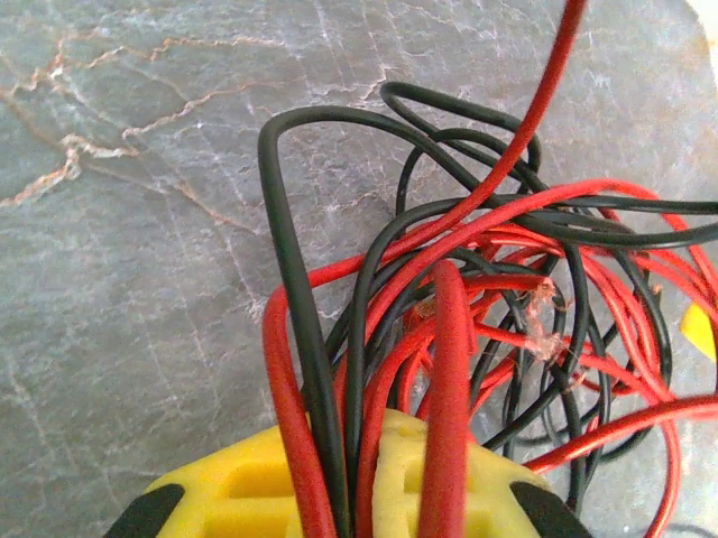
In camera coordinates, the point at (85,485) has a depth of 85 millimetres.
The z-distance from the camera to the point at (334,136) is 139 millimetres.
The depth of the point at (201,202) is 109 millimetres.
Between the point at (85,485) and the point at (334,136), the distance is 110 millimetres.
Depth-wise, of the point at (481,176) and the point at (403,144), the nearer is the point at (403,144).
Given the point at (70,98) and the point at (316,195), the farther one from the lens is the point at (316,195).
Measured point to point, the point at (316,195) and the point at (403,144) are 46 millimetres apart.
